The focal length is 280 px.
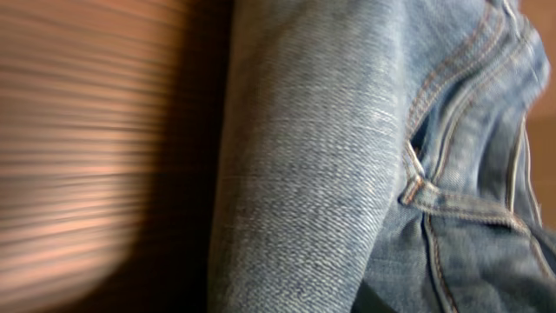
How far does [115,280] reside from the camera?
0.235 ft

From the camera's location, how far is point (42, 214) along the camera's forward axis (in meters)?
0.063

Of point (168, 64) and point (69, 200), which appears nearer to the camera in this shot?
point (69, 200)

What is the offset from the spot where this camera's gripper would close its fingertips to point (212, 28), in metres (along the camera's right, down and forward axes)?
(-0.023, -0.080, 0.005)

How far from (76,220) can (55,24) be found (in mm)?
48

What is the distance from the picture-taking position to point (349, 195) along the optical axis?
0.203 ft

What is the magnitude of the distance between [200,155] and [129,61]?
3.4 cm

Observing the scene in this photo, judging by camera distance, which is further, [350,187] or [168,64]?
[168,64]

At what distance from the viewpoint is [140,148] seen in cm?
7.9

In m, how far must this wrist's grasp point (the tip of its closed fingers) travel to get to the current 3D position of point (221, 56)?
0.073

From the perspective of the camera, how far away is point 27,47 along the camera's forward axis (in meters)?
0.064

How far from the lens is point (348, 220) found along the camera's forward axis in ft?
0.200

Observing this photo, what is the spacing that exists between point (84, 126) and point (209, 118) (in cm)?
3.7

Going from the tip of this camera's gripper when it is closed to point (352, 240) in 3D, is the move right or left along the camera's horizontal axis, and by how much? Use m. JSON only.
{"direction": "right", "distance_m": 0.017}

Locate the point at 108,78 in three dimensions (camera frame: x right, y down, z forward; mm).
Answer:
(-46, -21, 75)

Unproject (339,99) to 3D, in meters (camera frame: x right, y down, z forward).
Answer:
(0.014, -0.013, 0.064)

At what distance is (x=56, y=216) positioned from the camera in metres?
0.064

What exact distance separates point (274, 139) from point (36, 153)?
0.054 metres

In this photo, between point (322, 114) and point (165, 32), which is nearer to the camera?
point (322, 114)

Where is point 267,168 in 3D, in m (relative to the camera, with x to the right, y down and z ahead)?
(-0.003, 0.002, 0.061)

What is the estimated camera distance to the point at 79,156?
69mm

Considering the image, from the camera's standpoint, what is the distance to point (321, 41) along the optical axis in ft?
0.213

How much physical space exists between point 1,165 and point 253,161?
0.053 m

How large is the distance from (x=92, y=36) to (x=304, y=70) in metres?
0.057
